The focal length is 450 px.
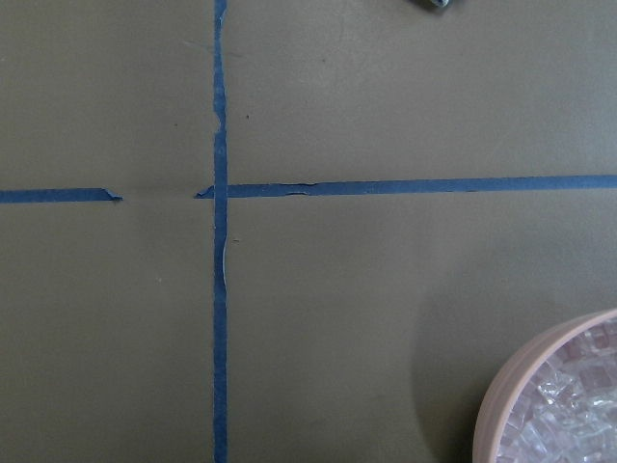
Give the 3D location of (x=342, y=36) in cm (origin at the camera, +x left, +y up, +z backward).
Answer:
(-2.6, 15.3, -35.1)

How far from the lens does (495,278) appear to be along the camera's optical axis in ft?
1.097

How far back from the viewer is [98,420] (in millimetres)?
320

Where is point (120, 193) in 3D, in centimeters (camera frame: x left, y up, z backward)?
(14.2, 2.8, -33.6)

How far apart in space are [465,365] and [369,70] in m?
0.234

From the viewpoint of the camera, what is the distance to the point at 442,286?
13.11 inches

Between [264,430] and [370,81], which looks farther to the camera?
[370,81]

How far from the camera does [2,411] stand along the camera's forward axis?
1.050ft

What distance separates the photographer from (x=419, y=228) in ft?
1.106

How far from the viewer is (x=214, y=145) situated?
341 mm

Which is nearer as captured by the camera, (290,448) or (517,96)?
(290,448)

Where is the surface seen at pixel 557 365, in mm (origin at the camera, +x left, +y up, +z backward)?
(-155, -85, -279)

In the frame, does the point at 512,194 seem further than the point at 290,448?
Yes

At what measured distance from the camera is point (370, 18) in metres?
0.353

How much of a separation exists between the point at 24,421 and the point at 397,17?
1.354ft

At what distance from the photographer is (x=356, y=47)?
0.350m

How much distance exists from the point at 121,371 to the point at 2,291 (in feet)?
0.352

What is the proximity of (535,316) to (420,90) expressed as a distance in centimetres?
19.3

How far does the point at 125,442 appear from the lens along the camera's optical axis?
0.319m

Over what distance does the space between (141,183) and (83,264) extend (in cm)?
7.3

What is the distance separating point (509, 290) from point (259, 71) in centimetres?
25.3
